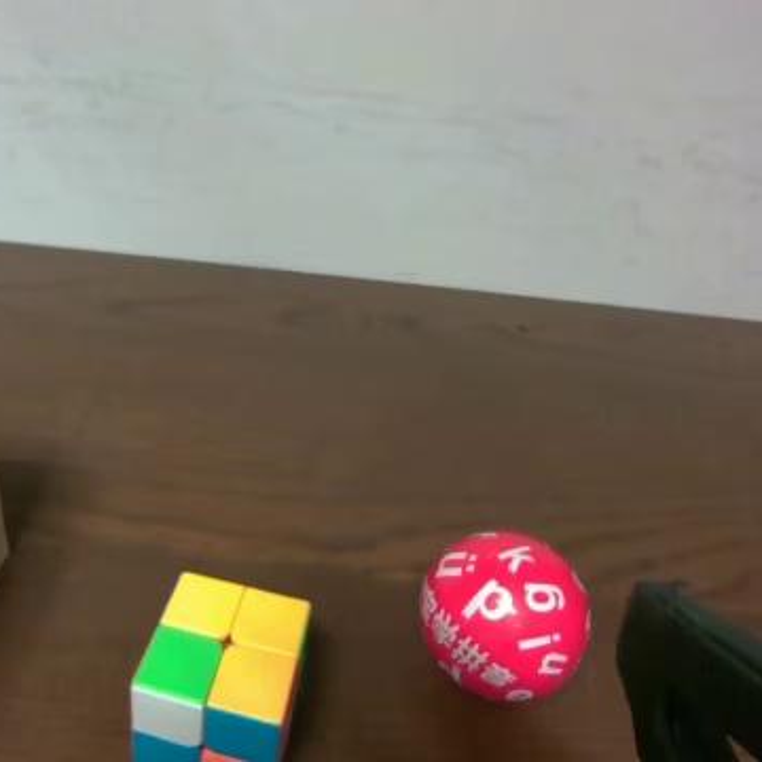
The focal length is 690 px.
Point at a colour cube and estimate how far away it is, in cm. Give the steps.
Location: (214, 684)
Edges: (141, 662), (294, 693)
Size in the image = √((294 − 141)² + (693 − 662)²) = 156 px
Physical size ≈ 4.9 cm
Distance from the camera = focal length × physical size ÷ size in the image = 690 × 4.9 ÷ 156 = 21.7 cm
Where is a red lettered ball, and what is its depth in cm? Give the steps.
Location: (506, 617)
Edges: (448, 673), (562, 559)
Size in the image = √((562 − 448)² + (673 − 559)²) = 161 px
Physical size ≈ 6.0 cm
Distance from the camera = focal length × physical size ÷ size in the image = 690 × 6.0 ÷ 161 = 25.7 cm
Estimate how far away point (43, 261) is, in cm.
58.3
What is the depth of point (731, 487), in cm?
40.6
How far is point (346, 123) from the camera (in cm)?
54.9
